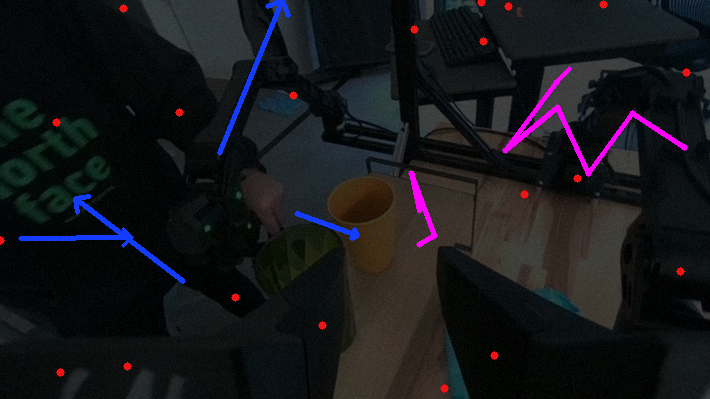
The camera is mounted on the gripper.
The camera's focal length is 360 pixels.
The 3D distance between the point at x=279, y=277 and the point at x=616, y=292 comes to 56.3 centimetres.
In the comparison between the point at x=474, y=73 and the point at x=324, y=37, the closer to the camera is the point at x=474, y=73.
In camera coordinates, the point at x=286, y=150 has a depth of 270.2 centimetres.
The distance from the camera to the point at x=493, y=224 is 74.2 centimetres.
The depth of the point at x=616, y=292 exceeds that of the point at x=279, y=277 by 22.7 centimetres.
